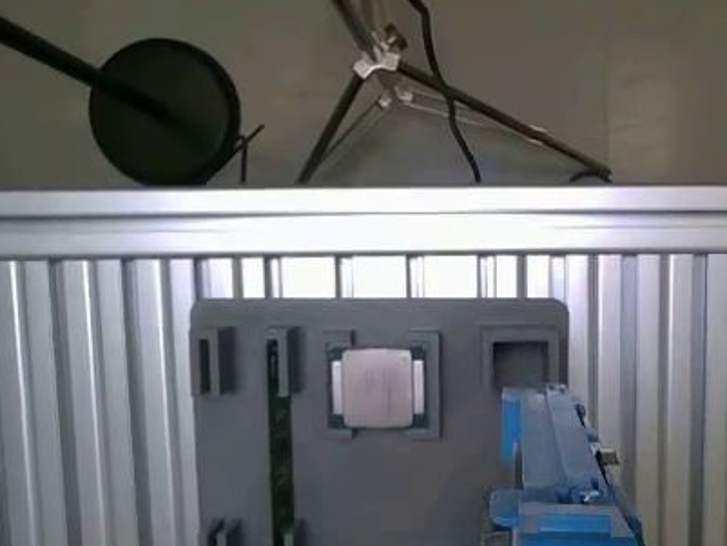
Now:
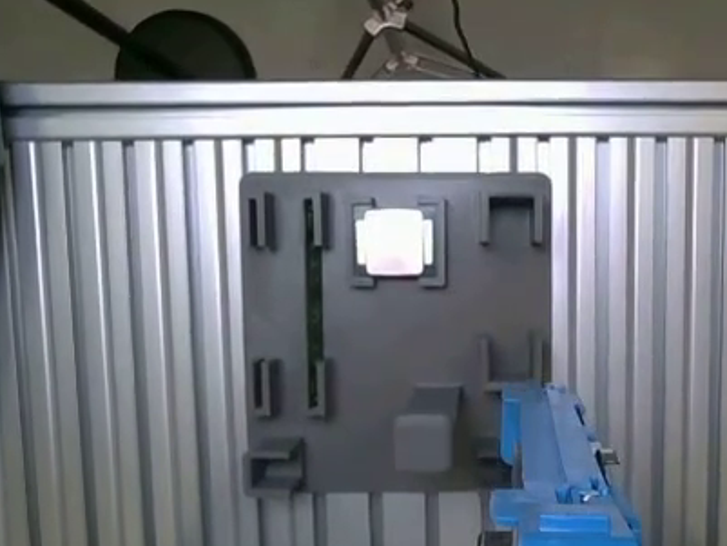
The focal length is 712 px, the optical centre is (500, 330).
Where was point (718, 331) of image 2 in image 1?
out of view
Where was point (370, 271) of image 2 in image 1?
[348, 422]
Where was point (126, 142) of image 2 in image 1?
[52, 261]
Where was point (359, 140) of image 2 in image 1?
[335, 258]
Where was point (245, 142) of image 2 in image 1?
[197, 261]
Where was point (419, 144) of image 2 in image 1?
[408, 262]
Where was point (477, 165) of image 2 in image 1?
[478, 289]
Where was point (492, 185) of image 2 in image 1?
[496, 314]
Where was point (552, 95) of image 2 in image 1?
[568, 203]
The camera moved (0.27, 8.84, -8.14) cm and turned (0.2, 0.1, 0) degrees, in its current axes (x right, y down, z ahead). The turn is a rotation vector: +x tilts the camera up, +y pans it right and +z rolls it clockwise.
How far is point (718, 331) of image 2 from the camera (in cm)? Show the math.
In image 1: out of view, so can't triangulate
Depth ≈ 49.3 cm
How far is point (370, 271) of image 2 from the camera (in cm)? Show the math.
In image 1: (348, 422)
Lens distortion: small
Corrected for the turn = (348, 422) rotated by (-0.2, -0.1, 0) degrees = (347, 425)
Shift in y = 425 − 271 = 154 px
Pixels from centre = 425 − 330 = 95 px
Depth = (focal length × move down − pixels from centre × move ahead) ÷ shift = (712 × 8.84 − 95 × (-8.14)) ÷ 154 = (6294.08 − (-773.3)) ÷ 154 = 7067.38 ÷ 154 = 45.9 cm
